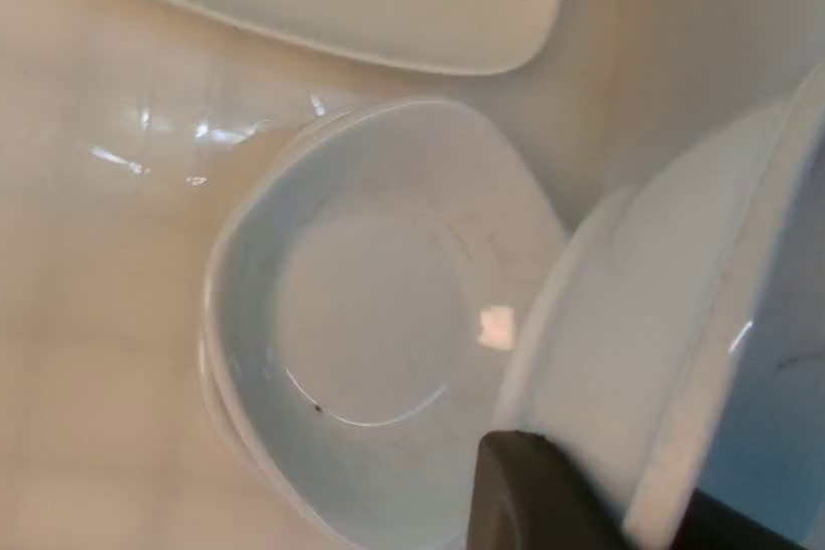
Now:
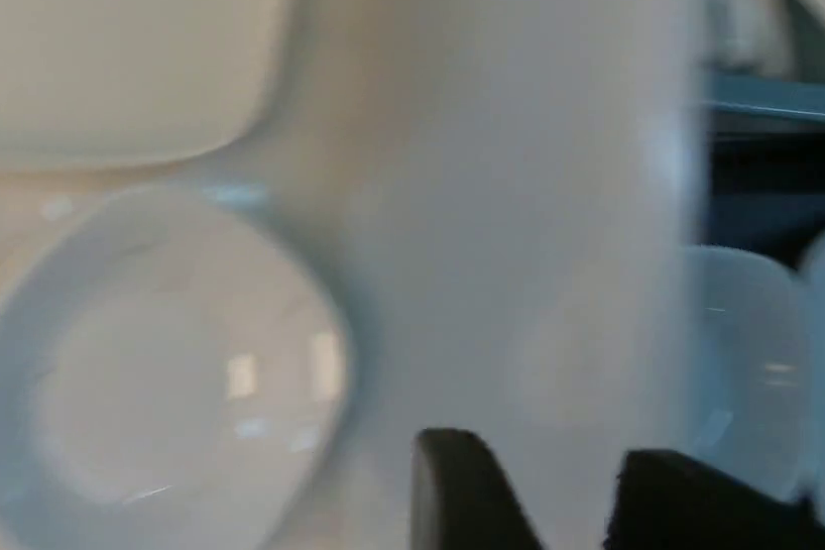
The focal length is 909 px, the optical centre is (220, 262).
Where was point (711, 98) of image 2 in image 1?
out of view
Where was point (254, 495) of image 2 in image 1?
hidden
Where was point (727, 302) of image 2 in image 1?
out of view
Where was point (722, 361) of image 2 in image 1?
out of view
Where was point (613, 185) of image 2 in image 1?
out of view
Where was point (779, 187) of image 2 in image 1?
out of view
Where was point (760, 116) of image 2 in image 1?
out of view
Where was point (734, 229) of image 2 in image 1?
out of view
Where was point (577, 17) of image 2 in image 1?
out of view
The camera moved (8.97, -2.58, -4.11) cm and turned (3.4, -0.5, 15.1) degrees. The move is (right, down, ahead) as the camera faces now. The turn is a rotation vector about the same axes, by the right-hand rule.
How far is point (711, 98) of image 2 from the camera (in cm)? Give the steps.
Same point in image 1: out of view, so can't triangulate
Estimated depth: about 33.8 cm
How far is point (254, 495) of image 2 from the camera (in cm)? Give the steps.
Same point in image 1: hidden, so can't triangulate
Estimated depth: about 31.4 cm
